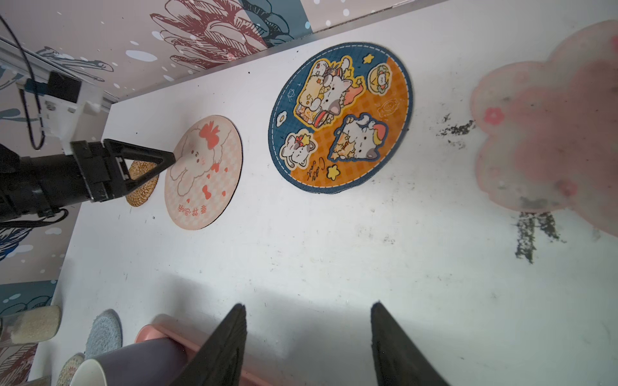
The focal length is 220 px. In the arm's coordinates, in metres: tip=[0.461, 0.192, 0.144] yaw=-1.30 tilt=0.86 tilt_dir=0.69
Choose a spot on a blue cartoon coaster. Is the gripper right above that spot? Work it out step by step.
Blue cartoon coaster: at (342, 111)
Going straight down, the gripper lands at: (366, 287)
Error right in the picture ≈ -0.014 m
Error up in the picture ≈ 0.181 m
Picture right, in the arm's axes = (cos(yaw), sin(yaw)) = (cos(-1.30), sin(-1.30)) = (0.267, -0.964)
Picture up, in the arm's axes = (-sin(yaw), cos(yaw)) = (0.964, 0.267)
Move = error right · picture right + error up · picture up = -0.014 · (0.267, -0.964) + 0.181 · (0.964, 0.267) = (0.171, 0.062) m
New position = tip + move = (0.461, 0.192) + (0.171, 0.062) = (0.632, 0.254) m
Distance to move = √(0.171² + 0.062²) = 0.182 m
Lined up (within 0.02 m)? 0.182 ≥ 0.02, so no
